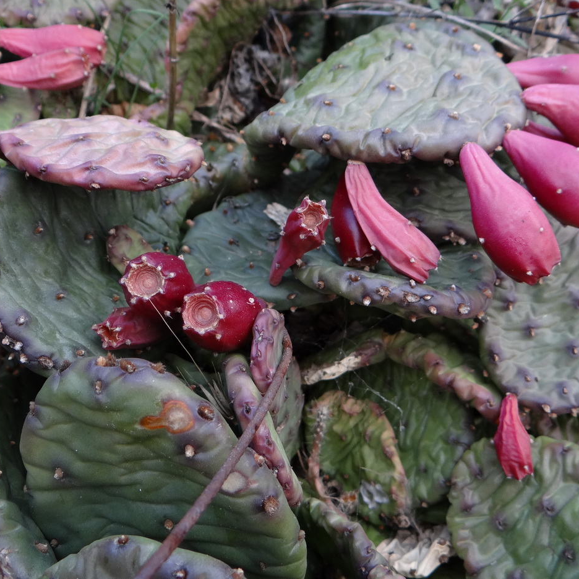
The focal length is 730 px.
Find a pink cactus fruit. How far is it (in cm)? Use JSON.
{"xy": [508, 219], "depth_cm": 20.9}
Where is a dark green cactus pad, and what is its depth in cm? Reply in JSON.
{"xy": [398, 99], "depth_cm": 22.3}
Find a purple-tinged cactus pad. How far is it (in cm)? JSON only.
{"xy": [99, 153], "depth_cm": 20.2}
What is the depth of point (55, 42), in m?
0.252
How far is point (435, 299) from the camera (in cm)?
20.1
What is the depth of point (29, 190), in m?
0.208
